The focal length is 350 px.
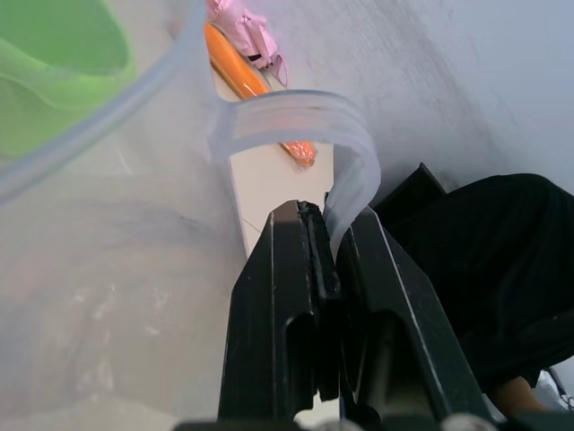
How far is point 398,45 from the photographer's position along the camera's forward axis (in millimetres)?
649

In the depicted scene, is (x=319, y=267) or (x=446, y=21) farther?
(x=446, y=21)

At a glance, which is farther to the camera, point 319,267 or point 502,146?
point 502,146

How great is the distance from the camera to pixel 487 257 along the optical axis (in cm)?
77.0

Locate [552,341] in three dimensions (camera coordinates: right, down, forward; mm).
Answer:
(591, 287, 773)

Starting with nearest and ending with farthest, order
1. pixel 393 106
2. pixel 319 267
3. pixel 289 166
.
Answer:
1. pixel 319 267
2. pixel 289 166
3. pixel 393 106

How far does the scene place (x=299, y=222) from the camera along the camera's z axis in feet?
0.23

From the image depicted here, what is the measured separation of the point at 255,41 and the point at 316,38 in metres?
0.12

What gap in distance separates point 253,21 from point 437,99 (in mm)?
399

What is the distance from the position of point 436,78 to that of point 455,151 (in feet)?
0.62

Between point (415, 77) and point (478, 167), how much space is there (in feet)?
0.95

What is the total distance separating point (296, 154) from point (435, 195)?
1.455ft

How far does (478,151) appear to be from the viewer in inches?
31.56

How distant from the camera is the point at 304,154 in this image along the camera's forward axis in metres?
0.57

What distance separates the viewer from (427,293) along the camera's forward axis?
0.198ft

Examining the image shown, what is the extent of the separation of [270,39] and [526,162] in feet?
2.13

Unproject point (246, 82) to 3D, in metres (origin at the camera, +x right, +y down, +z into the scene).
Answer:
(-0.062, -0.196, 0.527)

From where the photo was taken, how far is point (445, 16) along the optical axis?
2.013 ft

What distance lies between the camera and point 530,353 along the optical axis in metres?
0.78

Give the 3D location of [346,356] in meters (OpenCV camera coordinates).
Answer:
(0.011, 0.026, 0.062)

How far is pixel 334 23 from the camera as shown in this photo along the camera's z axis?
0.63 metres

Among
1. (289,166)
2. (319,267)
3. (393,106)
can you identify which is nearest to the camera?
(319,267)
